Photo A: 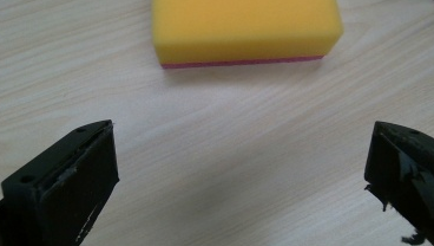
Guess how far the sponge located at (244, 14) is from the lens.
~14 centimeters

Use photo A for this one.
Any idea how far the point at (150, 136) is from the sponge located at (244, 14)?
~9 centimeters

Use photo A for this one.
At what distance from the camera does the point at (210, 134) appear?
~16 centimeters

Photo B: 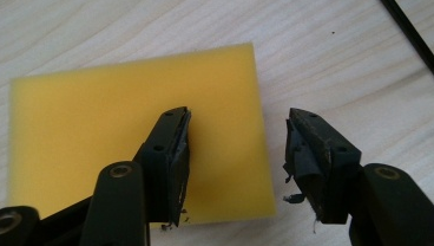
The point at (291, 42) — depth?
~14 centimeters

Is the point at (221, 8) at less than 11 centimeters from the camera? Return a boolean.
False

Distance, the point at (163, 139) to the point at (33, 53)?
~13 centimeters

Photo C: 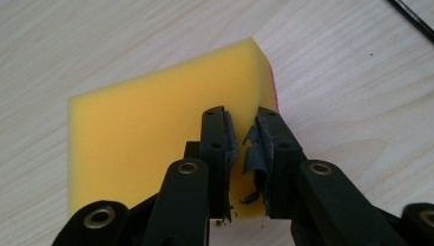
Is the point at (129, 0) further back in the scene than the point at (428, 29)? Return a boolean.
True

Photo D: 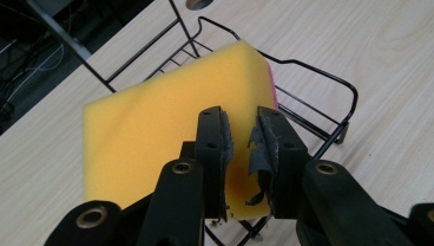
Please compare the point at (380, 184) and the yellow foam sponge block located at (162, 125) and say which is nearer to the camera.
The yellow foam sponge block located at (162, 125)

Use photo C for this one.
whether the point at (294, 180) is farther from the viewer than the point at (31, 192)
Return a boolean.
False

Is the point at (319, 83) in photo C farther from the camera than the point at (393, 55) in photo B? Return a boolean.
True

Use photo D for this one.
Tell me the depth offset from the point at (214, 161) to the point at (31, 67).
~156 centimeters

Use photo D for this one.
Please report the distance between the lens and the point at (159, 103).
~14 centimeters

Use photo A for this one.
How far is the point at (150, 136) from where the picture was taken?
~16 centimeters

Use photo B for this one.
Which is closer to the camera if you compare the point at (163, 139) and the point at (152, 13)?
The point at (163, 139)

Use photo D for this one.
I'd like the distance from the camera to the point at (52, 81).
~150 centimeters

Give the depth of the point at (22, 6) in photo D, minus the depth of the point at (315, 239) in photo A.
131 centimeters

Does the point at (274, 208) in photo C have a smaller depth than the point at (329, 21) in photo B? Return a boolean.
True

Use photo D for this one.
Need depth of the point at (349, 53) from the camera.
~26 centimeters

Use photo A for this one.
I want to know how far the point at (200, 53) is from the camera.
~15 centimeters

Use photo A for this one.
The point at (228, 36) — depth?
~14 centimeters

